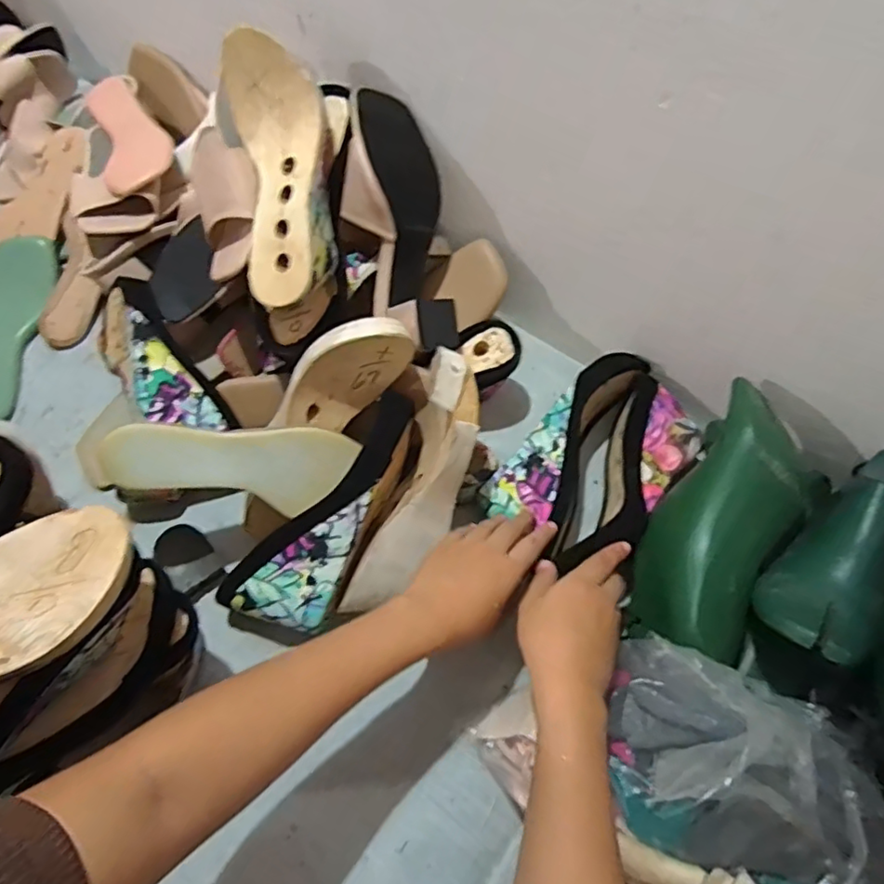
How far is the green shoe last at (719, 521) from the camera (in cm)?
49.7
